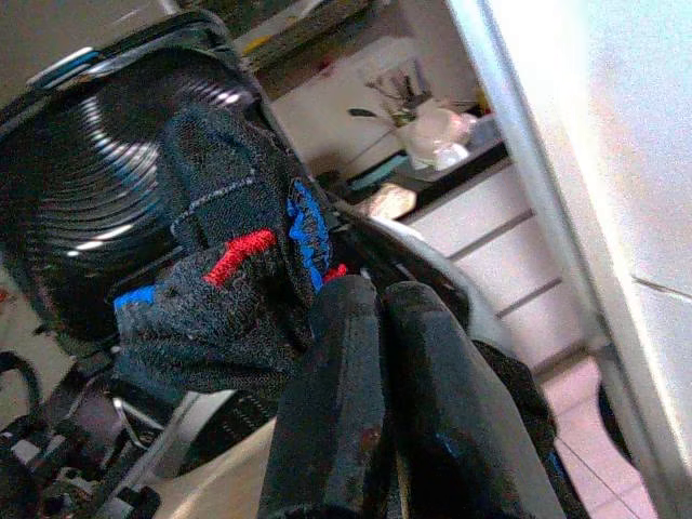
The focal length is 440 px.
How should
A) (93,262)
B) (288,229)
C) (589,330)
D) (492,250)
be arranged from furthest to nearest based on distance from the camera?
1. (492,250)
2. (93,262)
3. (589,330)
4. (288,229)

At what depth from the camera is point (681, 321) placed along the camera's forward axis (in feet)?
0.877

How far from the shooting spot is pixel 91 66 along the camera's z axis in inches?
25.05

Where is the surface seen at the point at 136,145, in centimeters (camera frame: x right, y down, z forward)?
(-30.2, -16.0, 62.5)

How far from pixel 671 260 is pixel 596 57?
0.121 m

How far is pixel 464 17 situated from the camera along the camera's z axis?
0.277 metres

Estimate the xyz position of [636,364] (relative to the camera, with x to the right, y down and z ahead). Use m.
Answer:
(0.220, 0.082, 0.328)

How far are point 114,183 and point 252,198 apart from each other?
23.55 inches

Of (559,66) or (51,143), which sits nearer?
(559,66)

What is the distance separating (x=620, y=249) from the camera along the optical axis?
28.4 centimetres

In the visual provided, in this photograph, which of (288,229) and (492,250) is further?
(492,250)

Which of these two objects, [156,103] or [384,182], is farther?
[384,182]

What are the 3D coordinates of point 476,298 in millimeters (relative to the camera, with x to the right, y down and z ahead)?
(122, 40, 408)

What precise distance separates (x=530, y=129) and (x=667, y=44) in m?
0.104

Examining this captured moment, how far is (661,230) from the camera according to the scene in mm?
242

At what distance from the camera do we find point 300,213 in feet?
0.361

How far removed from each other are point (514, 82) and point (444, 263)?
0.212 metres

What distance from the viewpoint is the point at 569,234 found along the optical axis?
0.313 m

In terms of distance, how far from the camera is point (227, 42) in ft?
2.166

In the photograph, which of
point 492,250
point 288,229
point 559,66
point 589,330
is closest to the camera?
point 288,229

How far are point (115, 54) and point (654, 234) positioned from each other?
707 mm

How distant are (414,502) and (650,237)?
0.259m

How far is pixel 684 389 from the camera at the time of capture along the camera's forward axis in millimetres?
302
